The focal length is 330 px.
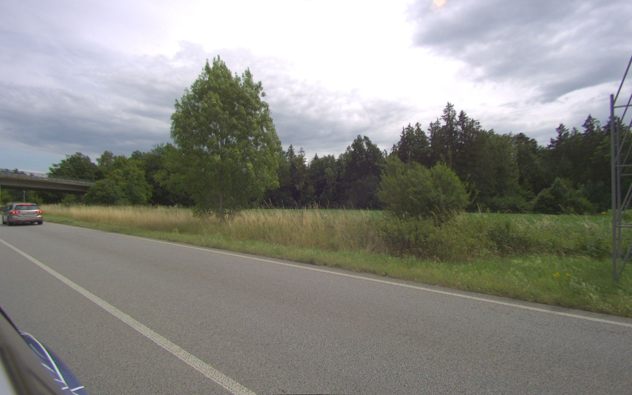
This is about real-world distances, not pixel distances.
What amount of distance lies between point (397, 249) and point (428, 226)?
1478 millimetres

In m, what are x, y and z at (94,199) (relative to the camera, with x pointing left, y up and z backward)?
(49.39, -0.68, -75.02)

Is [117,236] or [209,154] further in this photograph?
[209,154]

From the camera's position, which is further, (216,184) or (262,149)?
(262,149)

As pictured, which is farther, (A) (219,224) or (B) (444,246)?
(A) (219,224)

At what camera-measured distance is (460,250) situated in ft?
26.1

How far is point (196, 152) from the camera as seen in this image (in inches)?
762

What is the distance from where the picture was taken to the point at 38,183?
68908 mm

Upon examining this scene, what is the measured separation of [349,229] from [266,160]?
802cm

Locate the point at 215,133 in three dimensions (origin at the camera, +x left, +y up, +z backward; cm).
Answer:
(587, 374, -2014)

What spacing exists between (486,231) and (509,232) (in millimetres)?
620

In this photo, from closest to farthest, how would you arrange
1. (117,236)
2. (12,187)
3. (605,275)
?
(605,275) < (117,236) < (12,187)

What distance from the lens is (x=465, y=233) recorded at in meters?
8.58

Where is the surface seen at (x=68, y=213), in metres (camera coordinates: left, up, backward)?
(27.06, -1.80, -36.71)

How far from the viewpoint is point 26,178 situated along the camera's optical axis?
6559cm

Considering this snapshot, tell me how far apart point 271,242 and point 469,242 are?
6.80m

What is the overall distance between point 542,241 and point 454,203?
2461 mm

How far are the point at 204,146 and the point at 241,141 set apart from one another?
3121mm

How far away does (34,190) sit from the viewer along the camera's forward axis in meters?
75.4

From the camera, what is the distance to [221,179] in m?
18.6

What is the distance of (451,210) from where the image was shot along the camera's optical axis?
10266 millimetres

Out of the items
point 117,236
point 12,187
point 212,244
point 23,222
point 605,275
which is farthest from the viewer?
point 12,187

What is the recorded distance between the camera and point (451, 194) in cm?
1034
